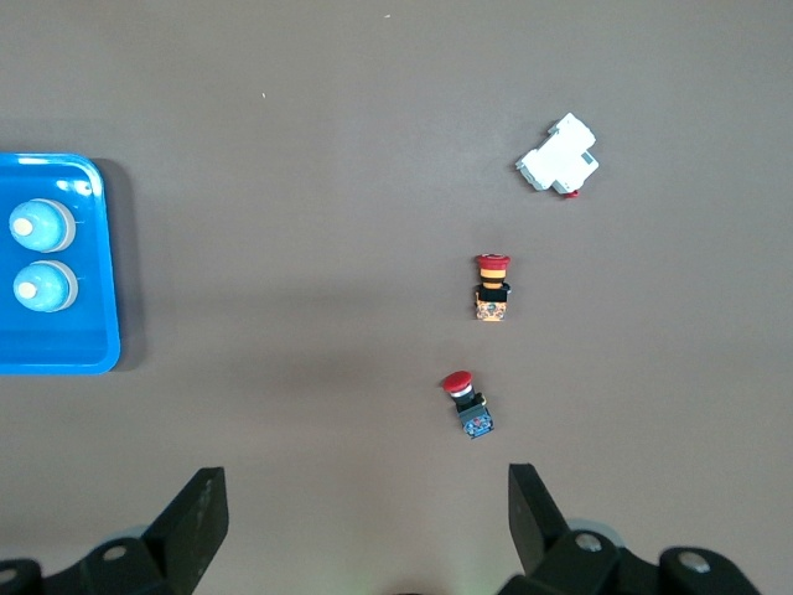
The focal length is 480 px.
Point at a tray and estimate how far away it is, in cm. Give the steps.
Location: (76, 340)
Endpoints: (60, 154), (60, 373)
Size in the image = 373 - 154 = 219 px
Physical size ≈ 26.0 cm
Depth = focal length * physical size / size in the image = 480 * 26.0 / 219 = 57.0 cm
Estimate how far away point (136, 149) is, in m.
0.569
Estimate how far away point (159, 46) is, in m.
0.549
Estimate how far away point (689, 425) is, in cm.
61.5
